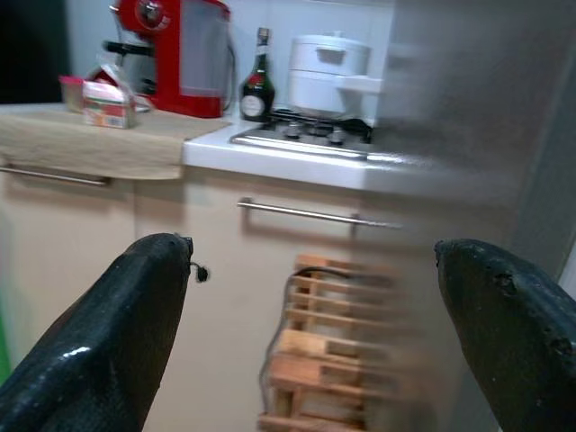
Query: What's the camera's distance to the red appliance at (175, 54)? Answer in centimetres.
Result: 86.5 centimetres
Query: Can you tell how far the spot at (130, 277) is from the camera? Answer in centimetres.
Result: 7.0 centimetres
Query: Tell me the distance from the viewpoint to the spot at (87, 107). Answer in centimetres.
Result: 60.2 centimetres
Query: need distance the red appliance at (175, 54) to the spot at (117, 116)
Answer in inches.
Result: 13.1 inches
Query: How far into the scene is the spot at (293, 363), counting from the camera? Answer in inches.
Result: 14.6 inches
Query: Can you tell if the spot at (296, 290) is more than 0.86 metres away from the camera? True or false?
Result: False
